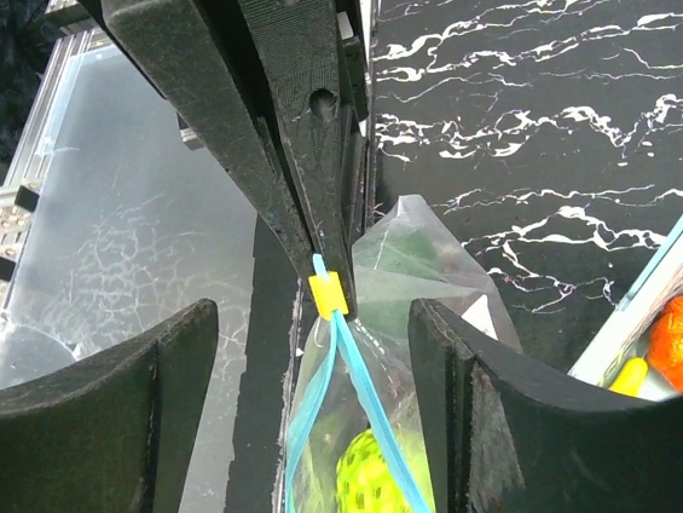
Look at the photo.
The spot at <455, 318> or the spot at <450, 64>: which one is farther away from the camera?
the spot at <450, 64>
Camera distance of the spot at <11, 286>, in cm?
64 cm
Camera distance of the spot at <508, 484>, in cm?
7 cm
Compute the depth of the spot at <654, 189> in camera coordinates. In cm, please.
41 cm
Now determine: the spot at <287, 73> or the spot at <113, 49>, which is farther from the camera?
the spot at <113, 49>
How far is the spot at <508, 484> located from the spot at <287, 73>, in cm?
11 cm
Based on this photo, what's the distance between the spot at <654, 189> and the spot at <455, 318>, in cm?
38 cm
